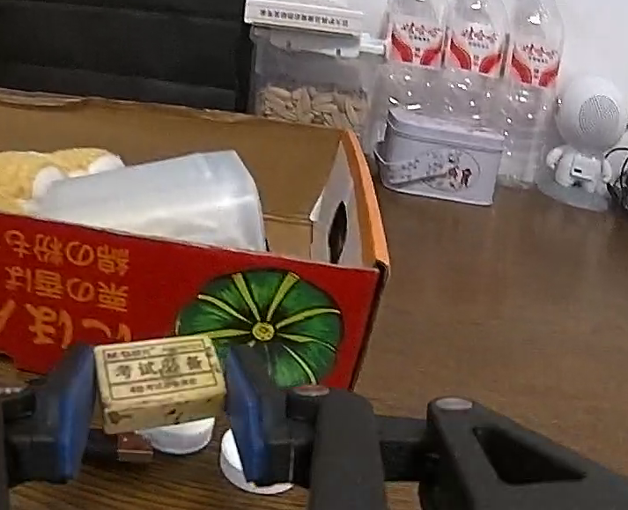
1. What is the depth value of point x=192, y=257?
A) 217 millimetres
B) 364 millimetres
A) 217 millimetres
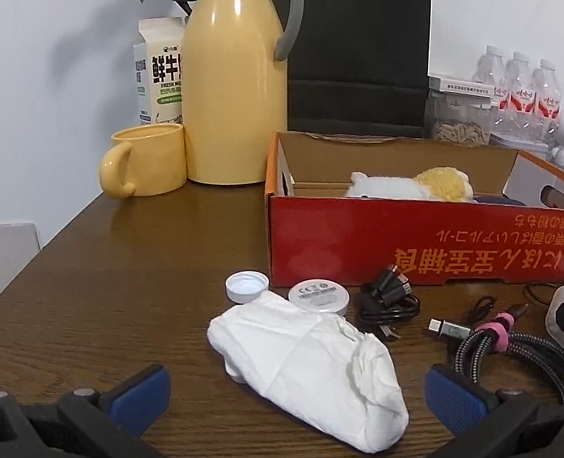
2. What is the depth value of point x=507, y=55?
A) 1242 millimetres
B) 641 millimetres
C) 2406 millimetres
B) 641 millimetres
